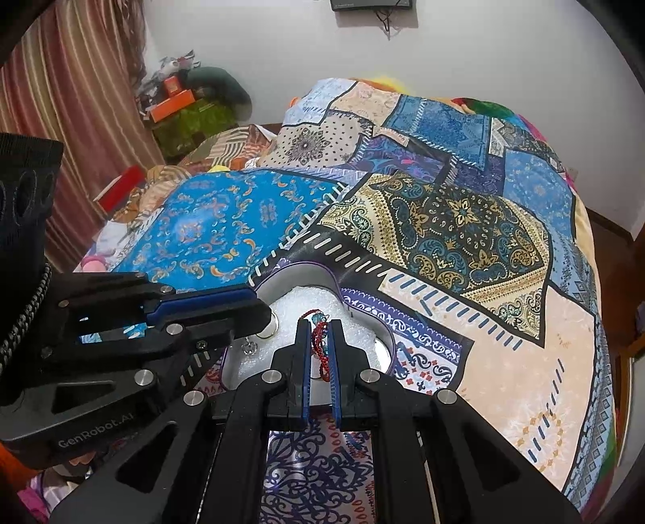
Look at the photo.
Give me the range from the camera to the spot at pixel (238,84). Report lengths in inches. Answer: 47.0
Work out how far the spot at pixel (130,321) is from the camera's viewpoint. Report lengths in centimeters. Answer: 10.2
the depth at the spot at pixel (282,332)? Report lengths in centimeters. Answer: 15.3
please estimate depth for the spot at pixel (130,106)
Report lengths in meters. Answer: 1.079
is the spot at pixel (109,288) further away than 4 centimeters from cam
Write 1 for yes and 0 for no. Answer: 1
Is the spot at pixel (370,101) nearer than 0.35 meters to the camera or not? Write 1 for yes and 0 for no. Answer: 0
